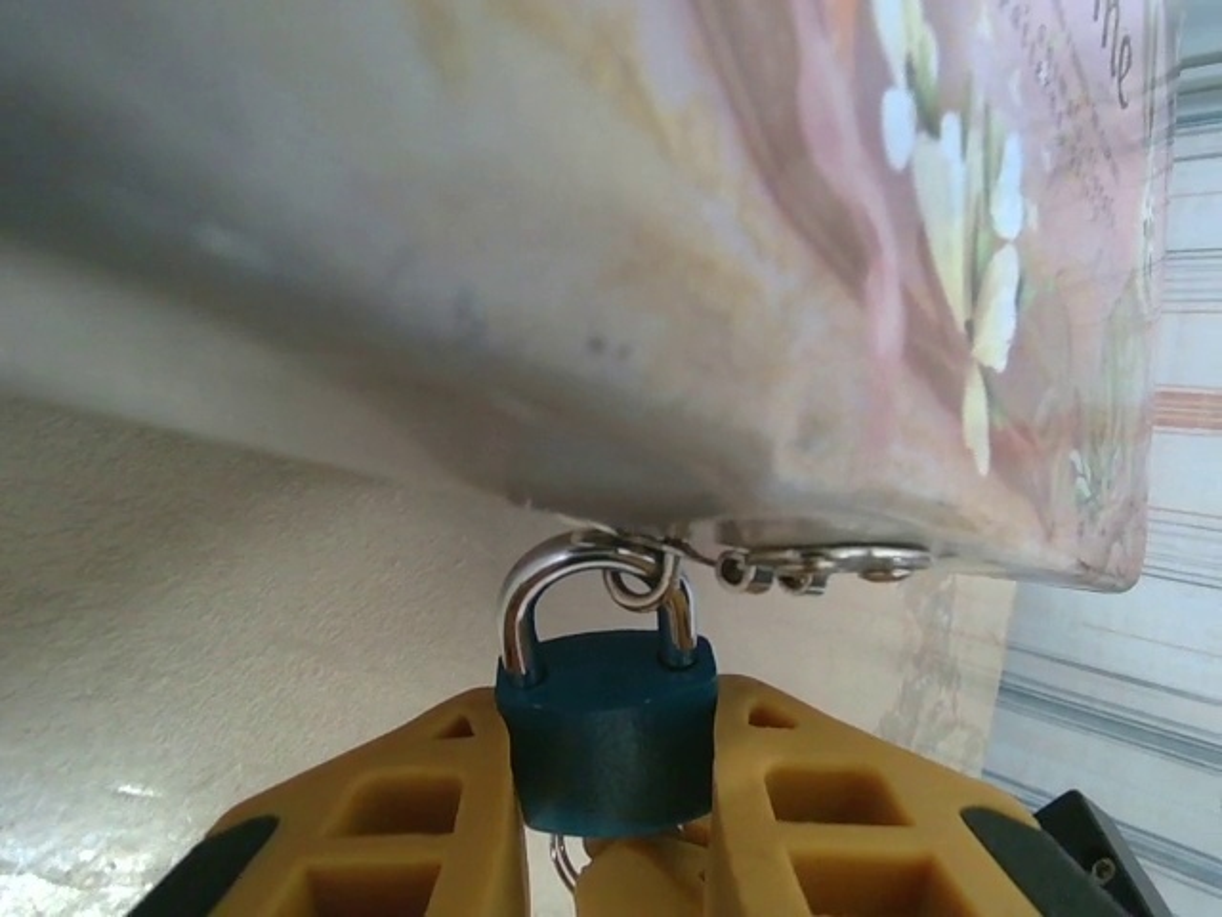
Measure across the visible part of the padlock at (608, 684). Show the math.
True span: about 2.5 cm
Endpoints: (497, 684), (716, 684)
Span in pixels = 716 - 497 = 219 px
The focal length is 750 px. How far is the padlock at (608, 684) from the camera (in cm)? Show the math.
Depth = focal length * true span / span in pixels = 750 * 2.5 / 219 = 8.6 cm
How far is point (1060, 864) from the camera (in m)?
0.055
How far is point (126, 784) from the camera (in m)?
0.105
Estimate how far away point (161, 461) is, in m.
0.103
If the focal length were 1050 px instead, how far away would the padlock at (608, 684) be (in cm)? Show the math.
Depth = focal length * true span / span in pixels = 1050 * 2.5 / 219 = 12.0 cm
